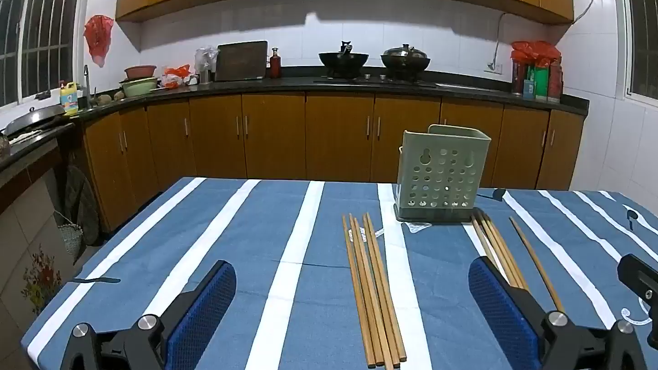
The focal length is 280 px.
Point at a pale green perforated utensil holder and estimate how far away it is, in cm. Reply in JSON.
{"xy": [443, 161], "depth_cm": 40.7}
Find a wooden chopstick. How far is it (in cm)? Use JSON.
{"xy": [349, 245], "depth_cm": 37.9}
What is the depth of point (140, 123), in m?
1.481
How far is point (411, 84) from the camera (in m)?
1.614
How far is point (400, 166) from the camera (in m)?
0.442
